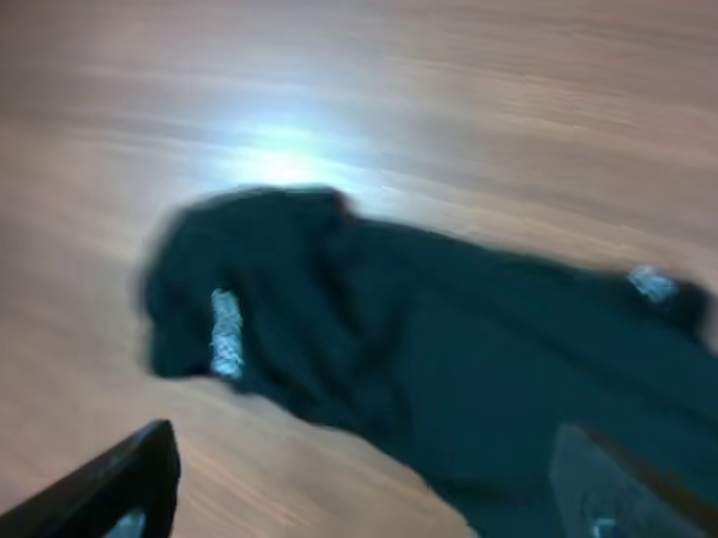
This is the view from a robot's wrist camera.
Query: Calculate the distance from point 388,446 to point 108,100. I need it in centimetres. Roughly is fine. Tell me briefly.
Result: Measured in 3D, the distance from point 388,446 to point 108,100 is 45 centimetres.
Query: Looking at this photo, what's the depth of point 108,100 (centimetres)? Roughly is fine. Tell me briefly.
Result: Point 108,100 appears at a camera distance of 52 centimetres.
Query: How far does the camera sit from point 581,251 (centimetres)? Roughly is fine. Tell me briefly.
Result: The z-distance from the camera to point 581,251 is 34 centimetres.
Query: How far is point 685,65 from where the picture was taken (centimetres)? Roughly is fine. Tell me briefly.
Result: The distance between the lens and point 685,65 is 33 centimetres.
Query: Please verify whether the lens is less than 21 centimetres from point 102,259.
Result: no
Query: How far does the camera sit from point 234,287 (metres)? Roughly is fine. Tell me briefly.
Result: The depth of point 234,287 is 0.37 metres.
